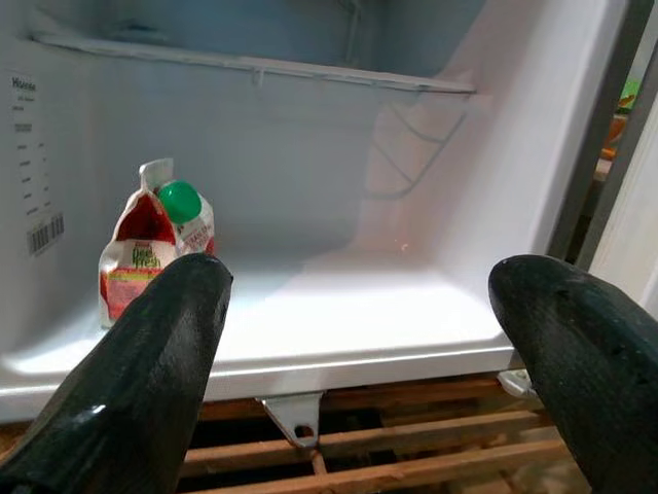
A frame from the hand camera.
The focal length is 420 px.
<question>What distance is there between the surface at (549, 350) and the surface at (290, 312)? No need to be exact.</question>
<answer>Estimated: 27 cm.</answer>
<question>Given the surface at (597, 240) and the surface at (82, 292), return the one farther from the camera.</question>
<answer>It would be the surface at (82, 292).</answer>
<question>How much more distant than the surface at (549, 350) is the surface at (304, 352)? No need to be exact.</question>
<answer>It's 21 cm farther away.</answer>
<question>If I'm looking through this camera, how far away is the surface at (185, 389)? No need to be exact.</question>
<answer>Somewhere near 7 cm.</answer>
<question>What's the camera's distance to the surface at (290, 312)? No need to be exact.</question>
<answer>Estimated at 33 cm.</answer>
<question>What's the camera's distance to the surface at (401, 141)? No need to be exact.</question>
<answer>46 cm or so.</answer>
